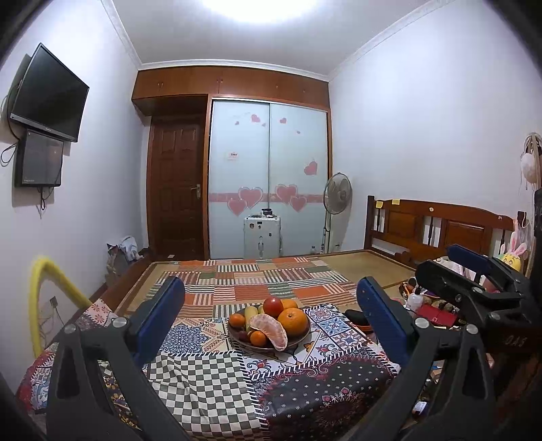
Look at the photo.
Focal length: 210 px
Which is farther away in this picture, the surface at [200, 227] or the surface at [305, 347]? the surface at [200, 227]
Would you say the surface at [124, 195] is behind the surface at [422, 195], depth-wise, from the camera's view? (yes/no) yes
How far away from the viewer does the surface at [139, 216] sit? approximately 2.53 meters
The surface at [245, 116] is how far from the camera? approximately 2.27 meters
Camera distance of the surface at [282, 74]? approximately 2.27 meters
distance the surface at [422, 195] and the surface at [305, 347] approximately 1.42 meters
